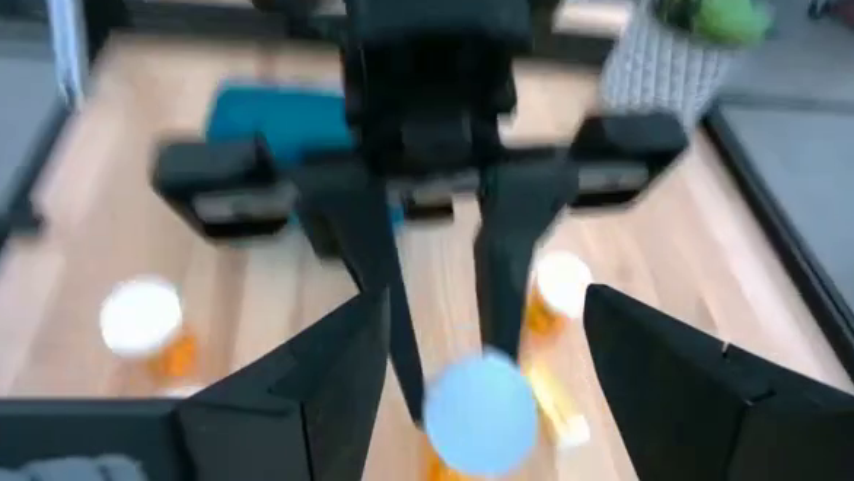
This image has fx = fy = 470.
<question>Suppose a depth sensor's output is colored so far things are bright and near things are dark. Which of the pale round cap located at (483, 414) or the white cap located at (142, 314) shows up brighter?</question>
<answer>The white cap.</answer>
<question>Which half of the photo, right or left, would you crop off to get rid of the white cap located at (142, 314)?</question>
<answer>Left.</answer>
<question>Which half of the photo could you skip when looking for the white cap located at (142, 314), right or left?</question>
<answer>Right.</answer>
